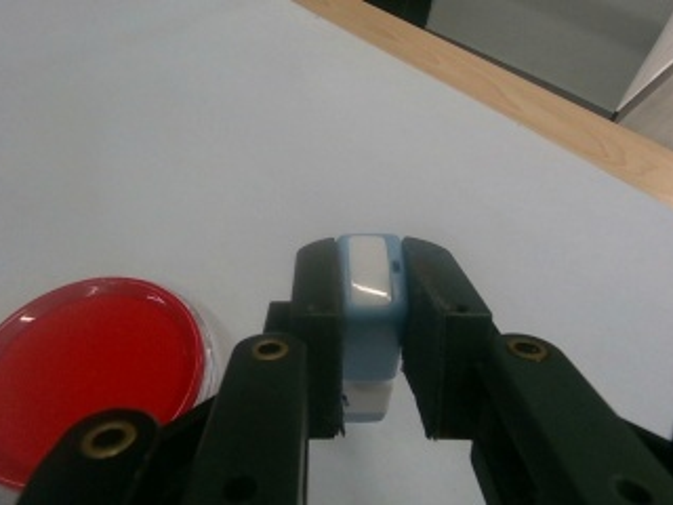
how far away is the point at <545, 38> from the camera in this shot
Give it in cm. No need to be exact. I'd estimate 141 cm.
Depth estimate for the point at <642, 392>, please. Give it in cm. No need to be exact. Looks like 18 cm.
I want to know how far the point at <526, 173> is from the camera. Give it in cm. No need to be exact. 26 cm or so.
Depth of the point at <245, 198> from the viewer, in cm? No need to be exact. Close to 23 cm.
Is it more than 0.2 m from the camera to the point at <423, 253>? No
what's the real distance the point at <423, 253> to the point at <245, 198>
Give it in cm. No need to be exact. That's roughly 15 cm.
